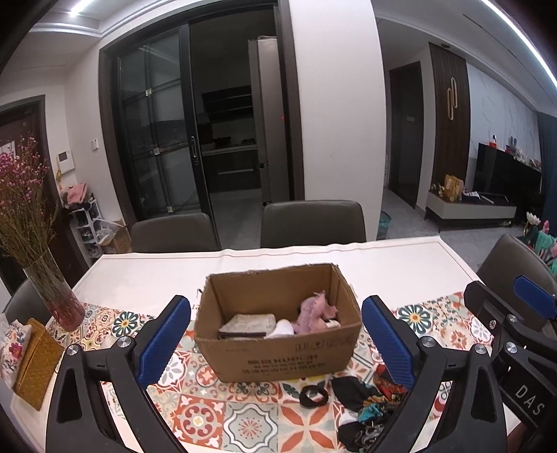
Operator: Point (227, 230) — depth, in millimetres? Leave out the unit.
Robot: 2433
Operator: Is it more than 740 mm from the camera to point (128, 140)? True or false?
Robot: true
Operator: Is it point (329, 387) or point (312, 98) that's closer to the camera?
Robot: point (329, 387)
